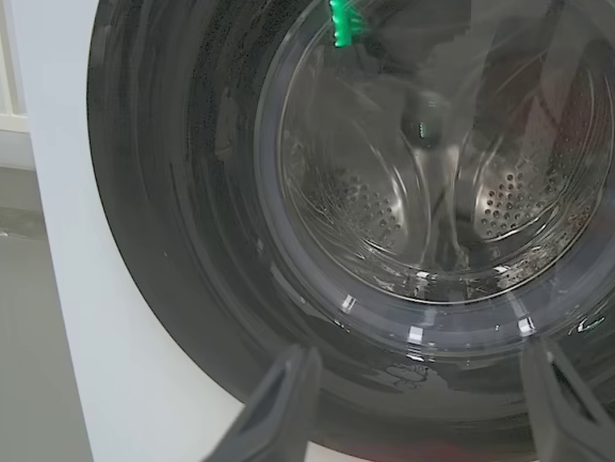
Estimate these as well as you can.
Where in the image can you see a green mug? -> I can't spot any green mug.
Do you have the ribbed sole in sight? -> no
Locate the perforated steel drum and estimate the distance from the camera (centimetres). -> (x=501, y=202), 38.1 centimeters
